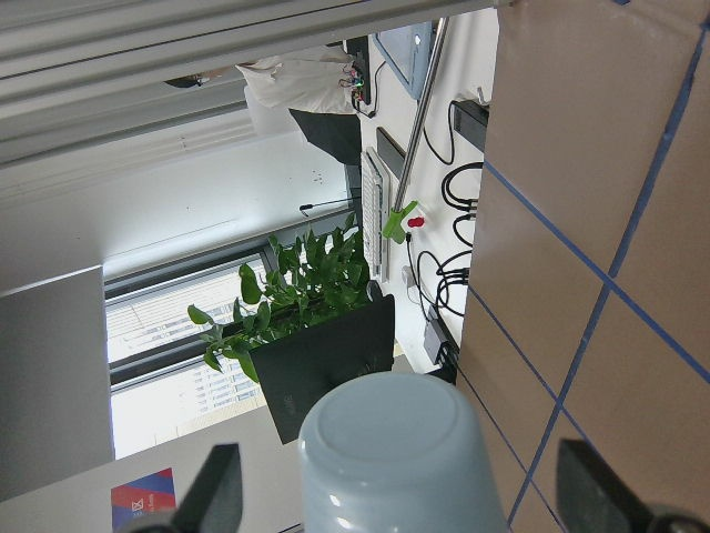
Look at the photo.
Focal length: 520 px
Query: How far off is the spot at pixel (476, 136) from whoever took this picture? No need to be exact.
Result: Maybe 77 cm.
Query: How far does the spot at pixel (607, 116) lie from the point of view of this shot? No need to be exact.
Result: The depth is 46 cm.
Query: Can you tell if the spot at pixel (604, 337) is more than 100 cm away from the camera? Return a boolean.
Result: False
